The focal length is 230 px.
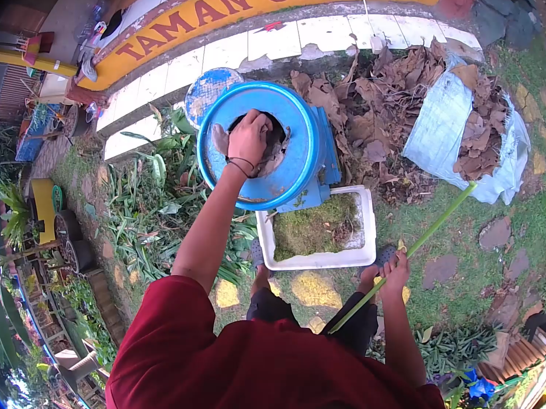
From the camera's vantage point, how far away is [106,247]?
79.59 inches

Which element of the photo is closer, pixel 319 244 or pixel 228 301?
pixel 319 244

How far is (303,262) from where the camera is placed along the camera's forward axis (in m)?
1.268

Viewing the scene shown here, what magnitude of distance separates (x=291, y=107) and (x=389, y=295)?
0.506 metres

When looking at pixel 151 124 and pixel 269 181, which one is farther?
pixel 151 124

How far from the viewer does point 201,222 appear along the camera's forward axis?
397 mm

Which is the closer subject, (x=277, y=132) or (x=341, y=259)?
(x=277, y=132)

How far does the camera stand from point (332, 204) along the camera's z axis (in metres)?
1.165

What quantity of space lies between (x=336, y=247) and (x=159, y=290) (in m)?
1.152

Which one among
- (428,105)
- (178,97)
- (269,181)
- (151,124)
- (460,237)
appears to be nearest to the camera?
(269,181)

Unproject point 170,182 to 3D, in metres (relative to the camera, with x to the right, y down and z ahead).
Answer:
(-0.650, -0.137, 1.320)

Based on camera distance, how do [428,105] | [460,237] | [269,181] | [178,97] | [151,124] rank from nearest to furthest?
[269,181] → [428,105] → [460,237] → [178,97] → [151,124]

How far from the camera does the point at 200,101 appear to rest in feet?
3.104

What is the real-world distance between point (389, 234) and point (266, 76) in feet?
3.910

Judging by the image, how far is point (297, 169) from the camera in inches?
19.53

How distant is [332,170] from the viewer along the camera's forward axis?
0.847 meters

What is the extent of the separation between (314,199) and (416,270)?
0.934 metres

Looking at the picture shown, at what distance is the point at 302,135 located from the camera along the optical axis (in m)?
0.474

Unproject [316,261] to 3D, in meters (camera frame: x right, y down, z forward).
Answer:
(0.243, 0.324, 1.229)

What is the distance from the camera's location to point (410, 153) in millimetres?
861

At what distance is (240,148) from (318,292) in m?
1.195

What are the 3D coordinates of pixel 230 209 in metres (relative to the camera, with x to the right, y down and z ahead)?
(-0.087, 0.010, 0.462)

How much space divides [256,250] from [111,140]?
167.7cm
